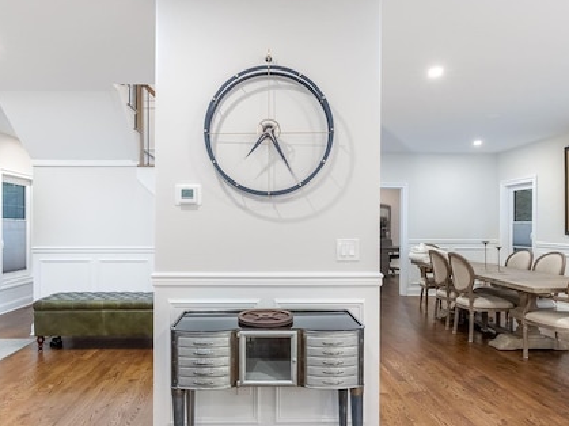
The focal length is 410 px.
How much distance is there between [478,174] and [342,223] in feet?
20.9

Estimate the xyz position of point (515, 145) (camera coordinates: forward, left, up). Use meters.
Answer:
(6.97, -3.79, 1.09)

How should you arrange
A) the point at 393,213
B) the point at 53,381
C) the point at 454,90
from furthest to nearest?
the point at 393,213 > the point at 454,90 > the point at 53,381

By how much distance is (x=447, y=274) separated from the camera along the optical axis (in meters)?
5.09

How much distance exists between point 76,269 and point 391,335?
3.96 metres

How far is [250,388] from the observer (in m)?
2.12

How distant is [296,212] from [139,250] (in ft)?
11.5

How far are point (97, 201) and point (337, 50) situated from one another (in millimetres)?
3964

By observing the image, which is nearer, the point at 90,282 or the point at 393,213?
the point at 90,282

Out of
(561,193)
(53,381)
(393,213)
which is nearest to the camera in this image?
(53,381)

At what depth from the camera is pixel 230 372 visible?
70.9 inches

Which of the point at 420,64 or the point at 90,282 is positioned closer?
the point at 420,64

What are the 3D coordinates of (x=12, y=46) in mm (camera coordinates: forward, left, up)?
(3037, 2030, 1235)

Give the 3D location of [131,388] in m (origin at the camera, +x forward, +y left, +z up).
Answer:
(3.07, 1.21, -1.39)

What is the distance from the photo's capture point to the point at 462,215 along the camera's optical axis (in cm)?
759

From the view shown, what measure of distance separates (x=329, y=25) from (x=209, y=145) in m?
0.91

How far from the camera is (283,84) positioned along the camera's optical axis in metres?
2.22

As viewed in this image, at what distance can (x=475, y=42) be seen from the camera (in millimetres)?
3135

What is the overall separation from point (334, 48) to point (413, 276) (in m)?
6.08

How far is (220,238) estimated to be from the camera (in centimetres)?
217

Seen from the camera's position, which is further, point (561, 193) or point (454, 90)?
point (561, 193)

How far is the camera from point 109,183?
510 cm

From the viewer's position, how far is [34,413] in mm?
2625
